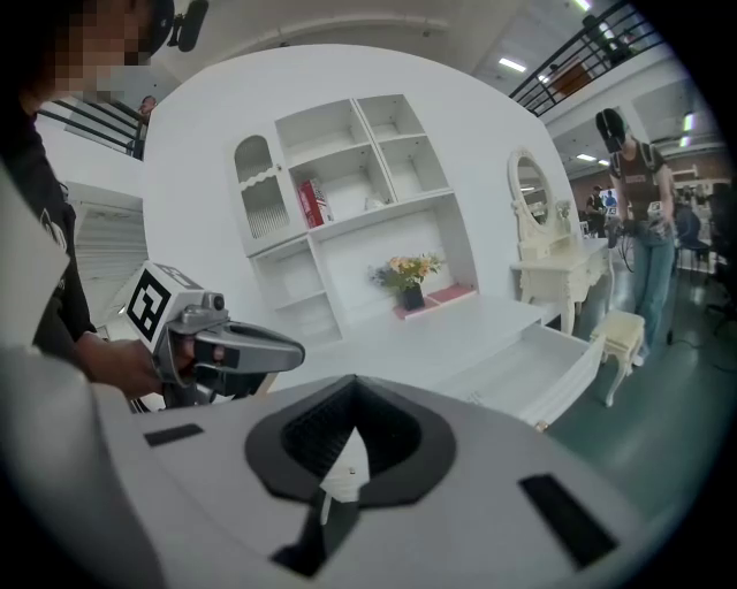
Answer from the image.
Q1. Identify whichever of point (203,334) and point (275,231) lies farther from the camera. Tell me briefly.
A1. Point (275,231), it's more distant.

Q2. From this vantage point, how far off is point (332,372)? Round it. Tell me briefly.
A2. The depth is 0.57 meters.

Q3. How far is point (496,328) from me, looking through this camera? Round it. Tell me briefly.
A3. Around 0.48 meters.

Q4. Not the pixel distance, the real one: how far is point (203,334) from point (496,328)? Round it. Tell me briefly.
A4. ~0.68 meters

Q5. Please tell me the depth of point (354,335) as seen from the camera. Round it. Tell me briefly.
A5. About 0.83 meters from the camera.

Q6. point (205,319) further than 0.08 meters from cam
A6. yes

